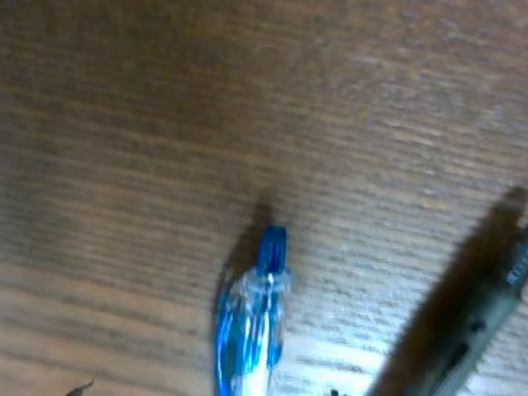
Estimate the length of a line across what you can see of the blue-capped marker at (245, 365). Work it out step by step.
Actual span: about 1.4 cm
Edges: (216, 362), (270, 369)
Span in pixels = sqrt((270 - 216)^2 + (369 - 362)^2) = 54 px
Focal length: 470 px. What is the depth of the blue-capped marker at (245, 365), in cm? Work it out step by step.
Distance from the camera = focal length * actual span / span in pixels = 470 * 1.4 / 54 = 12.2 cm
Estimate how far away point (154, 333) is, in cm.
12.1
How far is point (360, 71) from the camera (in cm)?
9.7
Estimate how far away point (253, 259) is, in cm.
11.3
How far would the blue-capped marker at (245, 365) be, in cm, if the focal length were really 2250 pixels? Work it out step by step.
Distance from the camera = focal length * actual span / span in pixels = 2250 * 1.4 / 54 = 58.3 cm
